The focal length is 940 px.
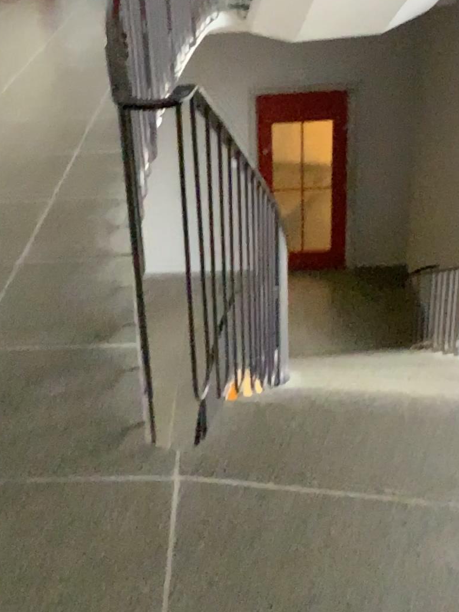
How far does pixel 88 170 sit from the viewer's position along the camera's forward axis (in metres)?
4.47

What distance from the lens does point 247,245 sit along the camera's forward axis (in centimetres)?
319

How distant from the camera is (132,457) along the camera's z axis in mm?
2405

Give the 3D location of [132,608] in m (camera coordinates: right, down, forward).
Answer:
(-0.20, 0.62, 1.94)

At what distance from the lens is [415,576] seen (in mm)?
1991

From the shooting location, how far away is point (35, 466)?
7.81 feet

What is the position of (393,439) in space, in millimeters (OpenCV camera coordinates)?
(421, 345, 2458)

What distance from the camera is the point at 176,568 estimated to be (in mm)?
2035

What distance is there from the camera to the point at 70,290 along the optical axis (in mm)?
3324

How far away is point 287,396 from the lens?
9.16ft

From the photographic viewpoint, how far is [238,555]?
207 cm

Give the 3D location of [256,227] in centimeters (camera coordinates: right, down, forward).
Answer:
(9, -27, 323)
